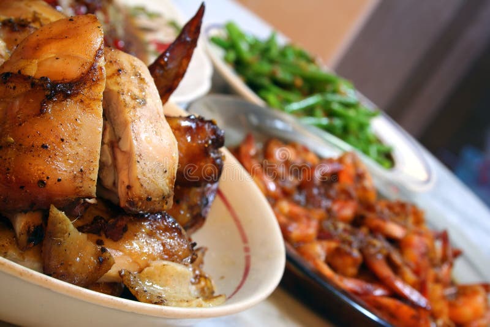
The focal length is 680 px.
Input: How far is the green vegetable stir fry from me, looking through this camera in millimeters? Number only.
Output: 763
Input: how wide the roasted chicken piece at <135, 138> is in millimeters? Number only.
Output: 39
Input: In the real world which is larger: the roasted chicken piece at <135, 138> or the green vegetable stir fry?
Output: green vegetable stir fry
